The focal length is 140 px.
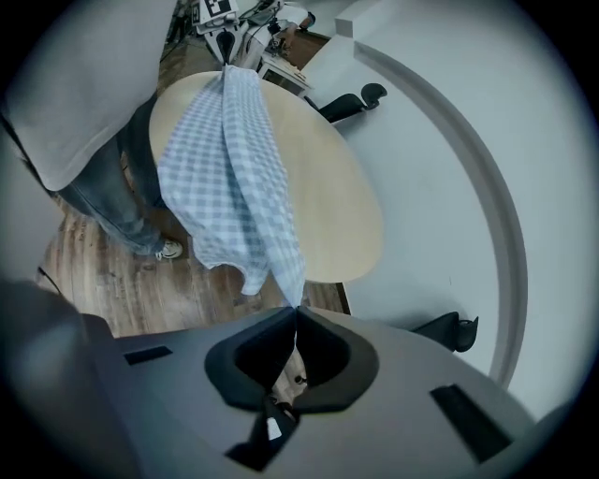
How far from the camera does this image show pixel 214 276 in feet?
2.667

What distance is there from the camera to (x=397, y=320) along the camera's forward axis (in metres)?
0.904

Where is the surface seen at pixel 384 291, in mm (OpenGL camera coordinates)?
(694, -440, -995)

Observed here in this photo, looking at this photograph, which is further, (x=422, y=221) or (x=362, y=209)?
(x=422, y=221)

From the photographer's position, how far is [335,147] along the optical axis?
1.993 ft

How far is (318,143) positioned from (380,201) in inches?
28.97

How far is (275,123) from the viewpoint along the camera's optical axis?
37.1 centimetres

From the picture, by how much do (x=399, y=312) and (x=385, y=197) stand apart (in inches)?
35.58

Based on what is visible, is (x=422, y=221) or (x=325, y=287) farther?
(x=325, y=287)

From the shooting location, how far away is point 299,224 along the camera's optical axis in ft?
0.928

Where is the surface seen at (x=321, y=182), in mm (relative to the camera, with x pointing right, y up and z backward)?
(70, 156, -396)

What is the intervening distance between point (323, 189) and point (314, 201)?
72 mm

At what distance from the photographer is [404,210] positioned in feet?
2.801

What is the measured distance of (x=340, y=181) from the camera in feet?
1.574

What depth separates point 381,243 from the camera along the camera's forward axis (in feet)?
1.801

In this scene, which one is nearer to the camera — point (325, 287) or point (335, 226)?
point (335, 226)

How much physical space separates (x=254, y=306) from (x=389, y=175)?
1.356 m
